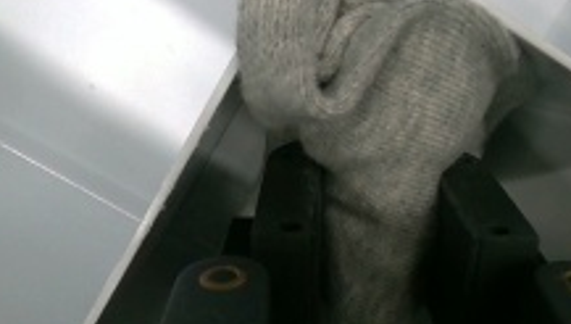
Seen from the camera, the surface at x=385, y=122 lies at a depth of 0.072 meters.
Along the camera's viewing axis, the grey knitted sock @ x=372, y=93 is 0.071 meters out.
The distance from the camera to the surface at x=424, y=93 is 0.070 meters.
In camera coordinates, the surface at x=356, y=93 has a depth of 0.069 meters.
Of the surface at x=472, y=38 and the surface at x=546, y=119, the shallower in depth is the surface at x=472, y=38.
